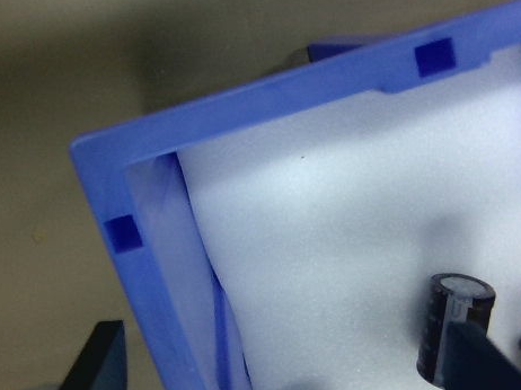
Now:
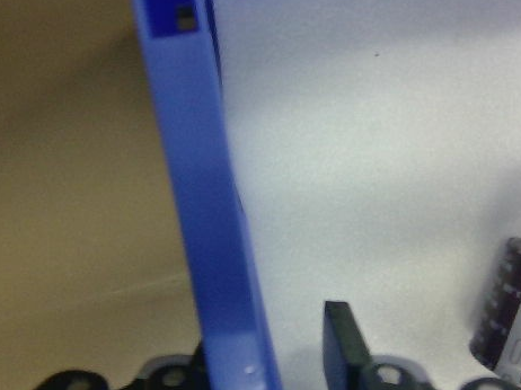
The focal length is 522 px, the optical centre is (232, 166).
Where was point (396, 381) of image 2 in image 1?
on the gripper
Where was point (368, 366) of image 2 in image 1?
on the gripper
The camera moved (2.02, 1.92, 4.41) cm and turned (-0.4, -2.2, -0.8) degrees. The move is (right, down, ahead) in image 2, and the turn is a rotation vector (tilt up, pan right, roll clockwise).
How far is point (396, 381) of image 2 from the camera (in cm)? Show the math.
Match in image 1: it moves with the camera, so can't triangulate
Depth by eye ≈ 11.0 cm
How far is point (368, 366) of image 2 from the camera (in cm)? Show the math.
Match in image 1: it moves with the camera, so can't triangulate
Depth by eye ≈ 11.7 cm
